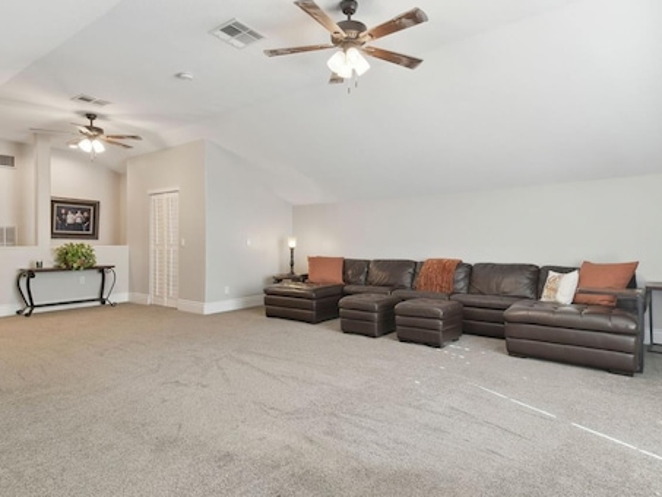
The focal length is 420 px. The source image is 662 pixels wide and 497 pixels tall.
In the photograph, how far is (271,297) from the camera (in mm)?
6499

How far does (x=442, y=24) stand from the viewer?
3.54 m

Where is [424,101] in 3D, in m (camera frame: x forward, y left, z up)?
(4.77, -1.07, 1.67)

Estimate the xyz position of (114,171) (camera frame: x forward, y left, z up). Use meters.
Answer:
(9.49, 4.78, 1.70)

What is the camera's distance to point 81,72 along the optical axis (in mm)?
4528

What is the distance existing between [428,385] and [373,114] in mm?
3312

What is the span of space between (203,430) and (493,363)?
273 cm

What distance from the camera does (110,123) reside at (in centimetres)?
657

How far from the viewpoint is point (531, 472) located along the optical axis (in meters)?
2.11

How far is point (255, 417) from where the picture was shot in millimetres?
2831

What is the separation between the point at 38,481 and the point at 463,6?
4.06 metres

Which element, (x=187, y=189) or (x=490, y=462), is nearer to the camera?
(x=490, y=462)

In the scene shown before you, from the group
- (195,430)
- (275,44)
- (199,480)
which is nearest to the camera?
(199,480)

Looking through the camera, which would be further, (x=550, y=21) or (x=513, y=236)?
(x=513, y=236)

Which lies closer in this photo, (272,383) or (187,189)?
(272,383)

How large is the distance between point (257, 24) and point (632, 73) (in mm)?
3306

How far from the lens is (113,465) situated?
2.22m

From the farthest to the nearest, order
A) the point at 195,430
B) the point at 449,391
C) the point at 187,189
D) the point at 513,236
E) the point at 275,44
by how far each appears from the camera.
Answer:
the point at 187,189 → the point at 513,236 → the point at 275,44 → the point at 449,391 → the point at 195,430

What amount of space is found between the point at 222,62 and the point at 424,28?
2021 millimetres

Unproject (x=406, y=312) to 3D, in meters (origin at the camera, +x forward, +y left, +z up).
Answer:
(4.87, -0.89, -0.73)

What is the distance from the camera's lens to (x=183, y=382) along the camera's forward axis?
11.6 ft

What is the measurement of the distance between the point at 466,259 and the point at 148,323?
4.72 metres

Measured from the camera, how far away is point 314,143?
617 centimetres
